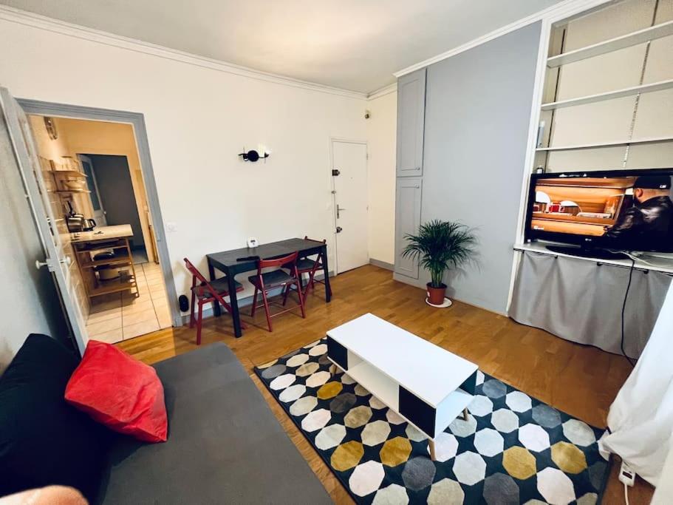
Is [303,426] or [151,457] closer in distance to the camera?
[151,457]

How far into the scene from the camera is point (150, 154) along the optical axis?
2.66 meters

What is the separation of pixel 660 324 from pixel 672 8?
7.51 ft

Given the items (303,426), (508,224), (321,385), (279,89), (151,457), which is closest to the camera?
(151,457)

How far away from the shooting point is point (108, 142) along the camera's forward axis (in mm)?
4883

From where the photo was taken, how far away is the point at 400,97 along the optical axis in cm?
353

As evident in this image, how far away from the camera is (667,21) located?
6.05 ft

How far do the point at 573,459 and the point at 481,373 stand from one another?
70 centimetres

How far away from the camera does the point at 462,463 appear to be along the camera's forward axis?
1.46 m

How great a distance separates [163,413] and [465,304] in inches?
121

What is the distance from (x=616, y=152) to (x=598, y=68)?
0.72 metres

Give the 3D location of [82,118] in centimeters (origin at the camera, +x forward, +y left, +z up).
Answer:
(237, 220, 116)

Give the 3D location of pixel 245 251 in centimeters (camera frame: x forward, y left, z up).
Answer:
(323, 107, 1)

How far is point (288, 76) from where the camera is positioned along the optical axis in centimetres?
337

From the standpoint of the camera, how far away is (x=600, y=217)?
224 centimetres

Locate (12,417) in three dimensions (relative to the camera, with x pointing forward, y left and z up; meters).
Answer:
(0.81, 0.96, -0.49)

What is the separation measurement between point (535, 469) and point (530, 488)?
12cm

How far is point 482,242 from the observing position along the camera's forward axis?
3.05 m

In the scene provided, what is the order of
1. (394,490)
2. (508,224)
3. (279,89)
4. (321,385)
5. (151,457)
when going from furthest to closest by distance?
(279,89) > (508,224) > (321,385) > (394,490) > (151,457)

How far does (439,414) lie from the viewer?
1.46 m

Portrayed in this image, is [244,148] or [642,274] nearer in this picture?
[642,274]

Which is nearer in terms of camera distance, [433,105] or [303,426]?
[303,426]

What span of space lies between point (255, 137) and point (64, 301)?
240cm
